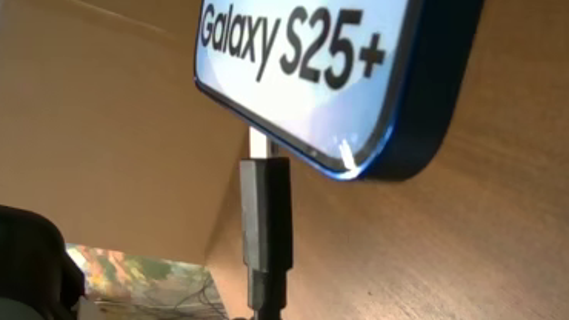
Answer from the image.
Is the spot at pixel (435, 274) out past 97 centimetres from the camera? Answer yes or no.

no

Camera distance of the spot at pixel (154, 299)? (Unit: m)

In camera coordinates, the spot at pixel (154, 299) has a depth of 2.407 metres.

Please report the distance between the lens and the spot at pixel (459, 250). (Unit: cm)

From where the picture was taken, the spot at pixel (459, 250) is about 40.6 centimetres away.

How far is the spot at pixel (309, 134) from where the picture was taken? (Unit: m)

The estimated depth of the spot at pixel (309, 134) from the camera is 0.062 metres.

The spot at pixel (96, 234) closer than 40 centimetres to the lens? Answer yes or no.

no

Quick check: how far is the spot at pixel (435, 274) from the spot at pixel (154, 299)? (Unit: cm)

From the spot at pixel (435, 274) to the spot at pixel (154, 299) it is 220.3 centimetres.

